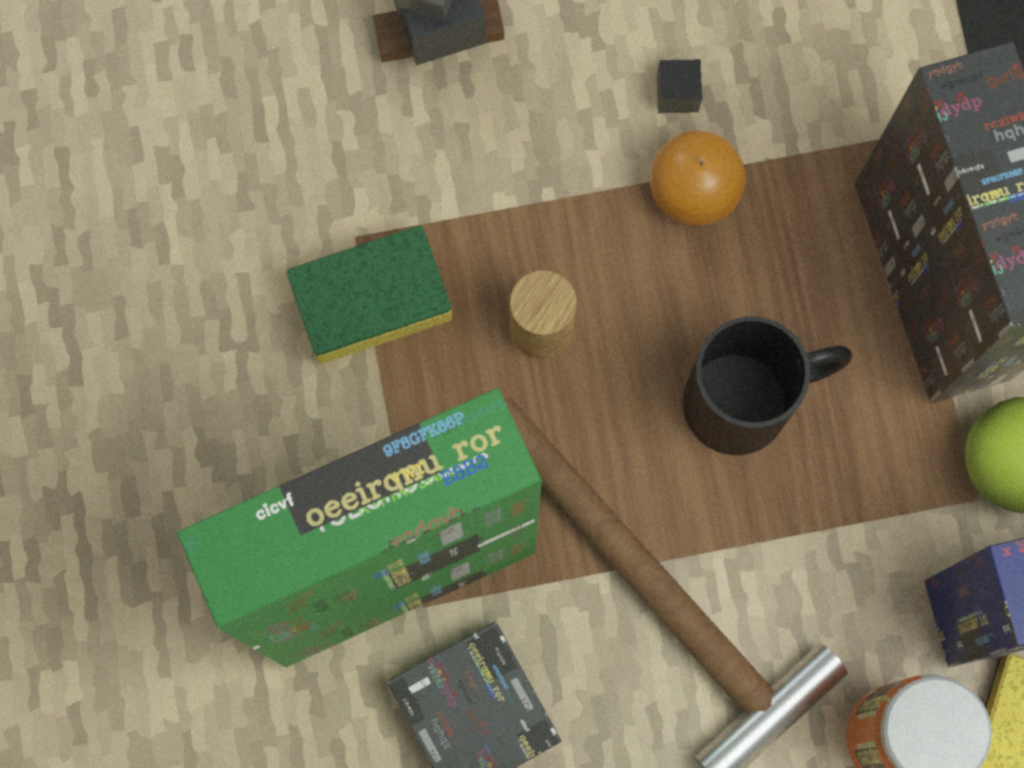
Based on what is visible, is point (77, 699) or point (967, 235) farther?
point (77, 699)

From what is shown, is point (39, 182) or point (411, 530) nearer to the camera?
point (411, 530)

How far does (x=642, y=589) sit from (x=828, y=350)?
0.195 metres

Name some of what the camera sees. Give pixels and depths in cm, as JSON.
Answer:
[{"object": "box", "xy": [370, 533], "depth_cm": 99.5}, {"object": "cube", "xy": [679, 86], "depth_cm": 134.0}]

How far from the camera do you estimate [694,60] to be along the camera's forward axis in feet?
4.409

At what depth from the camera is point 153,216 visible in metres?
1.351

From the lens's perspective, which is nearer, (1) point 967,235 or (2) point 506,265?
(1) point 967,235

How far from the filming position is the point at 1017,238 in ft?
3.660

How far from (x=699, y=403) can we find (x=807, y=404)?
0.114 metres

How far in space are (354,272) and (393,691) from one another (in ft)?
0.909

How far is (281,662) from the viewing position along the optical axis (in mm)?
1246

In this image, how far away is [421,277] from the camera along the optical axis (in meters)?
1.308

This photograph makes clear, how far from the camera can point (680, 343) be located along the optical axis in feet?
4.365

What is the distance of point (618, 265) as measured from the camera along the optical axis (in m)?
1.342

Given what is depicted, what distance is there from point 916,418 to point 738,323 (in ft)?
0.551

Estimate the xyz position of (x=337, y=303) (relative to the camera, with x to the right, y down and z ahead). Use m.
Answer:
(-0.116, -0.053, 1.304)

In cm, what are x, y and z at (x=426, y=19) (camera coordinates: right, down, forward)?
(-5.7, -24.2, 130.7)

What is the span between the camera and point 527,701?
1256 mm
